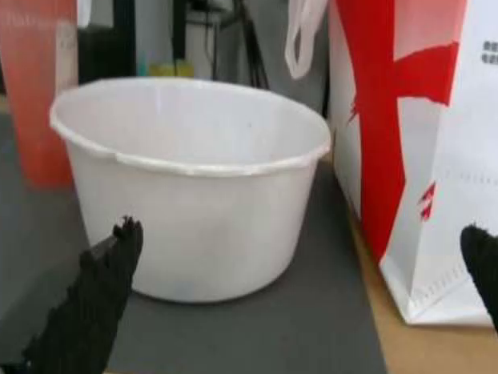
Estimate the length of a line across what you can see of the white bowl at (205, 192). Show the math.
True size ≈ 16.9 cm
Edges: (74, 175), (307, 206)
Size in pixels = √((307 - 74)² + (206 - 175)²) = 235 px
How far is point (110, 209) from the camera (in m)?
0.261
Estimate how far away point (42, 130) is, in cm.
39.2
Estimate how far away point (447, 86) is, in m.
0.242
